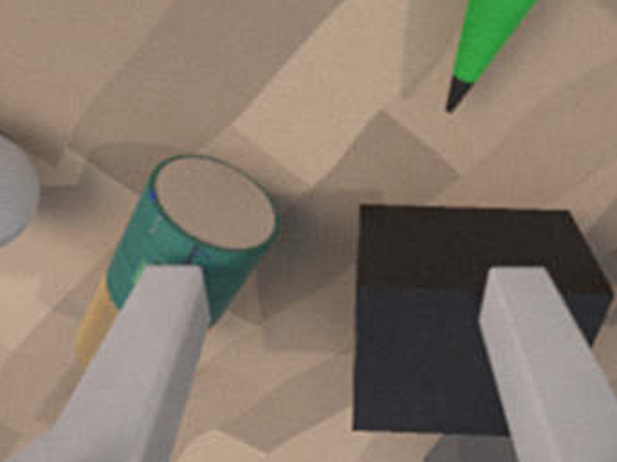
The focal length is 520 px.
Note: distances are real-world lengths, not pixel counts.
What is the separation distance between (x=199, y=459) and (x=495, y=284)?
5.56 inches

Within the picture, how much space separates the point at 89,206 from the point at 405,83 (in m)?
0.075

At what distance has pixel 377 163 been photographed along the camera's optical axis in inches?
4.20

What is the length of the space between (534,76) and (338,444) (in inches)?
5.21

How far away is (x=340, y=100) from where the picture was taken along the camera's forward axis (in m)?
0.099

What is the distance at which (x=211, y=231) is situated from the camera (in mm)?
93

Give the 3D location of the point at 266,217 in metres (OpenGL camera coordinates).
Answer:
(-0.008, 0.003, -0.103)

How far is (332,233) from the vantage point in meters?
0.119

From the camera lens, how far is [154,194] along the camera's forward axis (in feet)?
0.304

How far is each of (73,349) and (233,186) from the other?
0.267 feet

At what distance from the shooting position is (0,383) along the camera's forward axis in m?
0.166

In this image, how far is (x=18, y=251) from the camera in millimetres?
131

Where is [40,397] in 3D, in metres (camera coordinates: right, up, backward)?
(-0.082, -0.051, -0.170)

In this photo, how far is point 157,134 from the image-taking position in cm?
10.7
